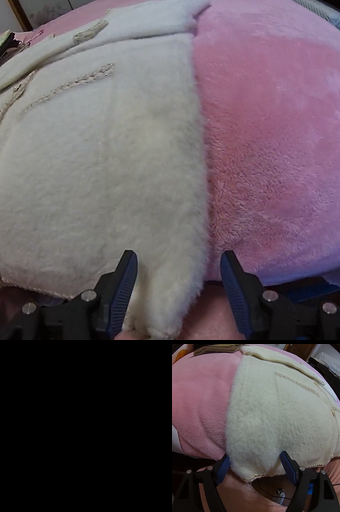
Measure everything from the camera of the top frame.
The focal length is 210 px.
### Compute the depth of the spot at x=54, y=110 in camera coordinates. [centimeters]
17.1 cm

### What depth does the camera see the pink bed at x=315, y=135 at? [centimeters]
11.4 cm

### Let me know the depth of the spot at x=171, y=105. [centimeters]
13.0 cm

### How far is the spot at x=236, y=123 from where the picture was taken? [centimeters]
13.0 cm

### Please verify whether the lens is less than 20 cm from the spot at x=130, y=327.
yes

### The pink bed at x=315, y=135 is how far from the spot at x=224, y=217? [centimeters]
8.3 cm

